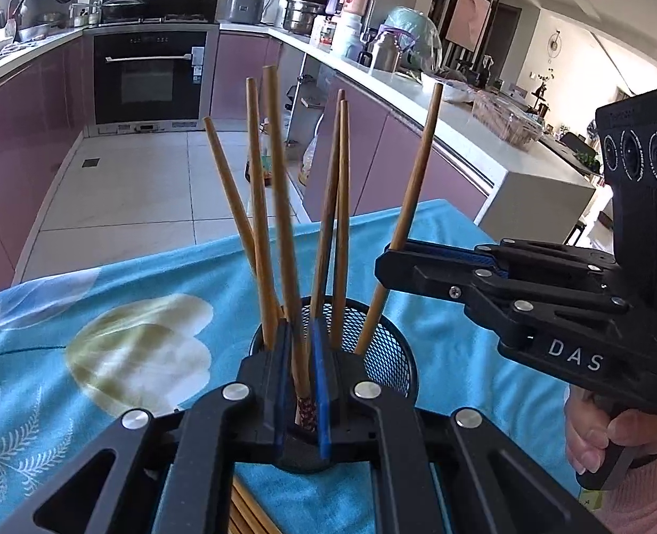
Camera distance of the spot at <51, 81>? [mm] Roughly 986 millimetres from the viewpoint.
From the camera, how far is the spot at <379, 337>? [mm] It's about 195 millimetres away.
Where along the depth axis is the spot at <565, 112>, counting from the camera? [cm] 329.9 centimetres or so.
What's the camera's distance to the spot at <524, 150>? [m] Depth: 0.736 metres.
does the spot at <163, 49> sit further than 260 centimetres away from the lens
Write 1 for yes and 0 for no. 0
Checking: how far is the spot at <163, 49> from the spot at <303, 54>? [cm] It comes to 96.3 centimetres.
